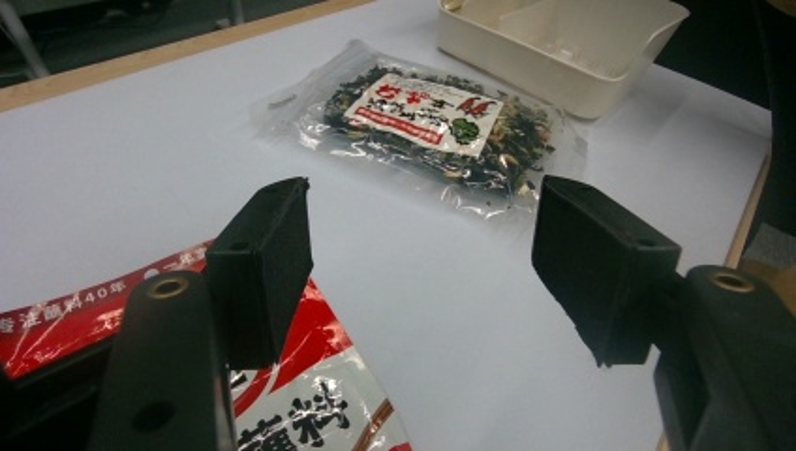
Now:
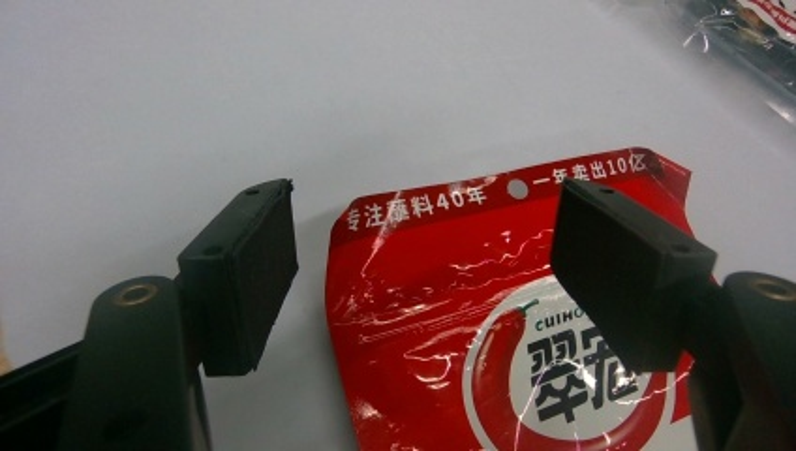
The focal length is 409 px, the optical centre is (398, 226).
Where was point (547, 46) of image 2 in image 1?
[219, 177]
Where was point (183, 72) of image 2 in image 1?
out of view
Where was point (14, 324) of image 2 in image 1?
out of view
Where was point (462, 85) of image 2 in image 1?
[146, 220]
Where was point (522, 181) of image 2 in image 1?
[157, 269]
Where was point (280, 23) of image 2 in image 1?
[6, 218]
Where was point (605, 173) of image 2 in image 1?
hidden
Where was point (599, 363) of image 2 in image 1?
hidden
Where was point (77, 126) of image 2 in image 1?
out of view
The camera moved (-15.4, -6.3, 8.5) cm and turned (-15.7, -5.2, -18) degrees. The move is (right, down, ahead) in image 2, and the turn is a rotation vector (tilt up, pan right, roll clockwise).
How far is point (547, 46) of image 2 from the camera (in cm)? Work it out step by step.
Same point in image 1: (219, 177)
Lens distortion: small
Corrected for the turn = (219, 177) rotated by (15.7, 5.2, 18) degrees = (290, 10)
Disparity in x = 290 − 547 = -257 px
Pixels from centre = 290 − 398 = -108 px
Depth = (focal length × move right − pixels from centre × move ahead) / disparity = (409 × (-15.4) − (-108) × 8.5) / (-257) = (-6298.6 − (-918)) / (-257) = -5380.6 / (-257) = 20.9 cm
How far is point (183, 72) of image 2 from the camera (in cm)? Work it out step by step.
Same point in image 1: out of view, so can't triangulate
Depth ≈ 15.7 cm
